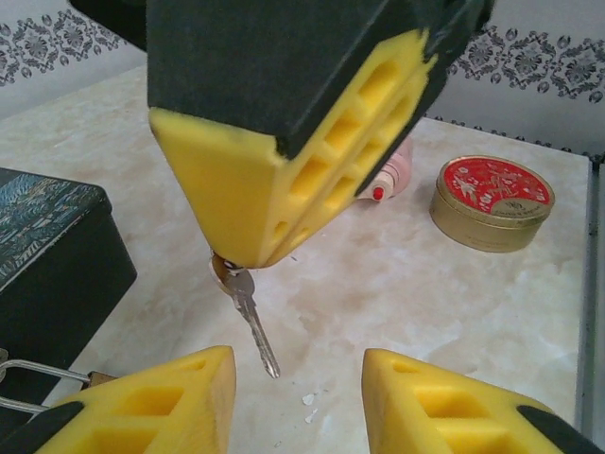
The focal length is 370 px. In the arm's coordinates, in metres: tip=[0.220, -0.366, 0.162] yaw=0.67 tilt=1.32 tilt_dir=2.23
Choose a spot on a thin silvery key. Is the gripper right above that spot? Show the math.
Thin silvery key: pixel (233, 279)
Spot straight below the gripper: below the image
Error right in the image ≈ -0.017 m
Error up in the image ≈ 0.015 m
Image right, in the arm's axes = (cos(yaw), sin(yaw)) = (cos(0.67), sin(0.67)) = (0.784, 0.621)
Image up, in the arm's axes = (-sin(yaw), cos(yaw)) = (-0.621, 0.784)
Move = error right × image right + error up × image up = -0.017 × (0.784, 0.621) + 0.015 × (-0.621, 0.784) = (-0.023, 0.001) m
New position = tip + move = (0.220, -0.366) + (-0.023, 0.001) = (0.197, -0.365) m
Distance to move = √((-0.023)² + 0.001²) = 0.023 m
Lined up (within 0.02 m)? 0.023 ≥ 0.02, so no
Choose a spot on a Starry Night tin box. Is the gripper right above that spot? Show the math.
Starry Night tin box: pixel (68, 270)
Spot straight below the gripper: below the image
Error right in the image ≈ -0.141 m
Error up in the image ≈ 0.108 m
Image right, in the arm's axes = (cos(yaw), sin(yaw)) = (cos(0.67), sin(0.67)) = (0.784, 0.621)
Image up, in the arm's axes = (-sin(yaw), cos(yaw)) = (-0.621, 0.784)
Move = error right × image right + error up × image up = -0.141 × (0.784, 0.621) + 0.108 × (-0.621, 0.784) = (-0.178, -0.003) m
New position = tip + move = (0.220, -0.366) + (-0.178, -0.003) = (0.042, -0.369) m
Distance to move = √((-0.178)² + (-0.003)²) = 0.178 m
Lined up (within 0.02 m)? 0.178 ≥ 0.02, so no
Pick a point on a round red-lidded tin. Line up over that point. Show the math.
Round red-lidded tin: pixel (492, 203)
Spot straight below the gripper: below the image
Error right in the image ≈ 0.168 m
Error up in the image ≈ 0.206 m
Image right, in the arm's axes = (cos(yaw), sin(yaw)) = (cos(0.67), sin(0.67)) = (0.784, 0.621)
Image up, in the arm's axes = (-sin(yaw), cos(yaw)) = (-0.621, 0.784)
Move = error right × image right + error up × image up = 0.168 × (0.784, 0.621) + 0.206 × (-0.621, 0.784) = (0.004, 0.266) m
New position = tip + move = (0.220, -0.366) + (0.004, 0.266) = (0.224, -0.100) m
Distance to move = √(0.004² + 0.266²) = 0.266 m
Already lined up (within 0.02 m)? 0.266 ≥ 0.02, so no
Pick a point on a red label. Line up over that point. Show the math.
Red label: pixel (482, 182)
Spot straight below the gripper: below the image
Error right in the image ≈ 0.171 m
Error up in the image ≈ 0.238 m
Image right, in the arm's axes = (cos(yaw), sin(yaw)) = (cos(0.67), sin(0.67)) = (0.784, 0.621)
Image up, in the arm's axes = (-sin(yaw), cos(yaw)) = (-0.621, 0.784)
Move = error right × image right + error up × image up = 0.171 × (0.784, 0.621) + 0.238 × (-0.621, 0.784) = (-0.014, 0.293) m
New position = tip + move = (0.220, -0.366) + (-0.014, 0.293) = (0.206, -0.073) m
Distance to move = √((-0.014)² + 0.293²) = 0.293 m
Already lined up (within 0.02 m)? 0.293 ≥ 0.02, so no
